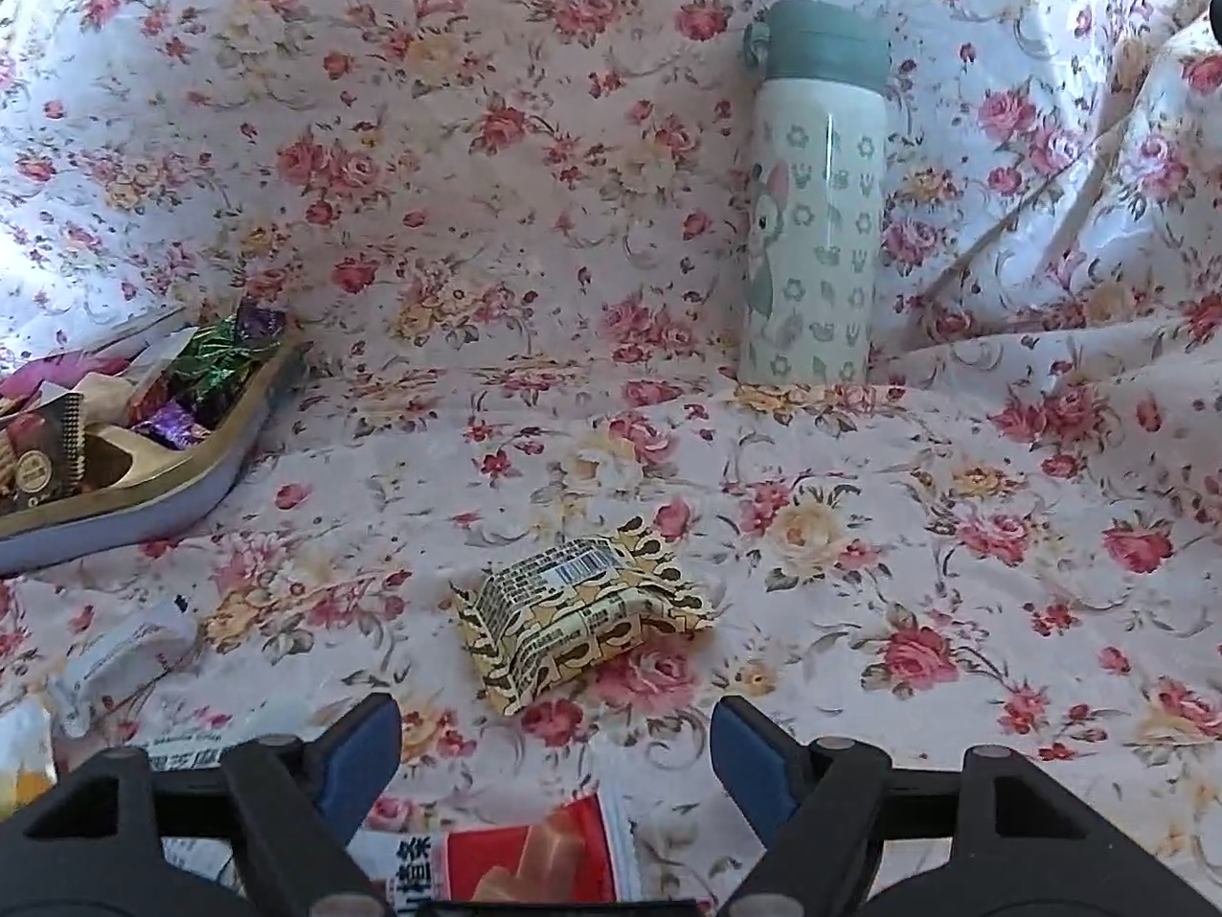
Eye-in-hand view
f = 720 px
<question>How wide do my fingers need to spread to hold the yellow-and-black packet at column 582, row 614? A rough figure will do.</question>
<answer>4 centimeters</answer>
<question>Tell me the distance between the yellow-and-black packet at column 582, row 614 and the red packet at column 525, row 854. A rough figure will do.</question>
<answer>7 centimeters</answer>
<question>Tell me the distance between the pale green bottle at column 817, row 202 and the gold-rimmed tin at column 65, row 528. A rough figure will do.</question>
<answer>35 centimeters</answer>
<question>Tell me the actual length of the yellow-and-black packet at column 582, row 614. A rough figure will do.</question>
<answer>7 centimeters</answer>
<question>What's the distance from my viewpoint to the gold-rimmed tin at column 65, row 528? A rough figure will do.</question>
<answer>25 centimeters</answer>
<question>Estimate the distance between the camera and the yellow-and-black packet at column 582, row 614. A rough figure will do.</question>
<answer>19 centimeters</answer>
<question>Which is closer: the red packet at column 525, row 854, the pale green bottle at column 817, row 202?</question>
<answer>the red packet</answer>
